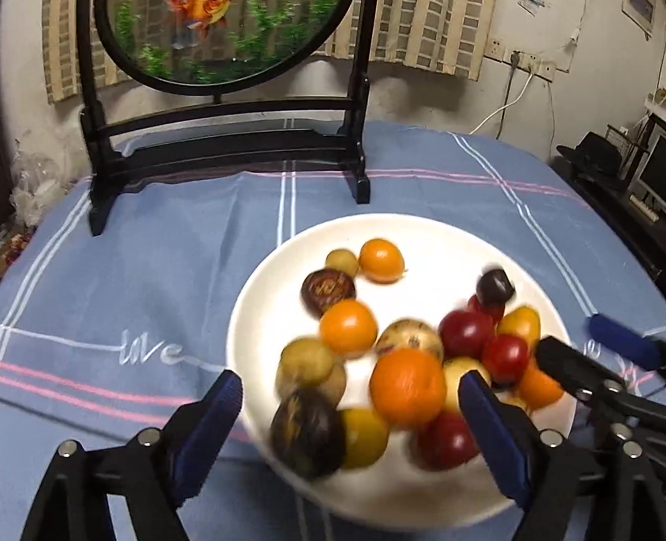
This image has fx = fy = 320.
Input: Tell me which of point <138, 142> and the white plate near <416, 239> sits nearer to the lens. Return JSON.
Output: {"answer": "white plate near <416, 239>"}
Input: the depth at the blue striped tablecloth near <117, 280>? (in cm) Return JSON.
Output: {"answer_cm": 25.4}
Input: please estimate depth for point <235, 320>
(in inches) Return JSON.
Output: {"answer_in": 7.8}
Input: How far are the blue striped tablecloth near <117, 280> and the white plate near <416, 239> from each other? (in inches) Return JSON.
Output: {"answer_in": 11.4}
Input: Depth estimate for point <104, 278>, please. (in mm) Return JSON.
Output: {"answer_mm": 256}
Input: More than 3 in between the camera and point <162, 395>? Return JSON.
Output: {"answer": true}
